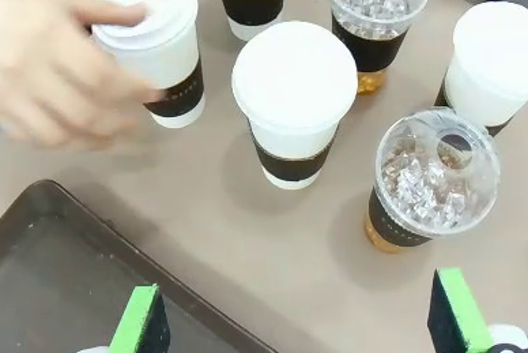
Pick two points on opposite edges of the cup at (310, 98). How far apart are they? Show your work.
True size: about 8.0 cm
Edge pixels: (250, 121), (355, 81)
Apparent size = sqrt((355 - 250)^2 + (121 - 81)^2) = 112 px
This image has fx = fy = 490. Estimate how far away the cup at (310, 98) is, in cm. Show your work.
Depth = focal length * true size / apparent size = 490 * 8.0 / 112 = 35.0 cm
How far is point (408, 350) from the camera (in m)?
0.399
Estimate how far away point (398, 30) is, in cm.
40.1
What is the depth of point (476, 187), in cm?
30.6
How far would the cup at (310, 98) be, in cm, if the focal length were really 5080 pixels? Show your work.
Depth = focal length * true size / apparent size = 5080 * 8.0 / 112 = 362.9 cm
